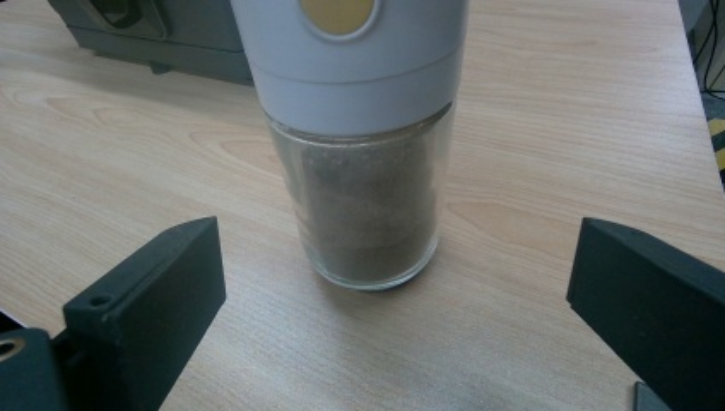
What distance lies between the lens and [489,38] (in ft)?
0.949

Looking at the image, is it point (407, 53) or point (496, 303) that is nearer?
point (407, 53)

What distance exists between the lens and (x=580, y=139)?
193mm

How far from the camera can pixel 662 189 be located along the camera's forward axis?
0.164m

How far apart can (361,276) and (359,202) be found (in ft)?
0.117

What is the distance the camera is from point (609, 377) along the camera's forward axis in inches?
4.45

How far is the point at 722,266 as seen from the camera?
0.136 m

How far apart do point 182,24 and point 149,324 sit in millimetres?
244

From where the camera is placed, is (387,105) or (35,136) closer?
(387,105)

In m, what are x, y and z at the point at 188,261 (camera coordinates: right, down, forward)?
(-0.036, 0.012, 0.077)

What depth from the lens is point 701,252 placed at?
0.460 feet

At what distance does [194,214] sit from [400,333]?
114 millimetres

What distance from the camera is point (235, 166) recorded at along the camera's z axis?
7.94 inches

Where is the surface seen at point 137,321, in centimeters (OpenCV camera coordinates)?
(-3.7, 1.9, 6.0)

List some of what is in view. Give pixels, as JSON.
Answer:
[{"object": "glass shaker", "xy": [363, 154]}]

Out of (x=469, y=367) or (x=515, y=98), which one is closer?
(x=469, y=367)

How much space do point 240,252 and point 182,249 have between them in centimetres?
8.7

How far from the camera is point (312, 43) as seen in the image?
6.9 cm
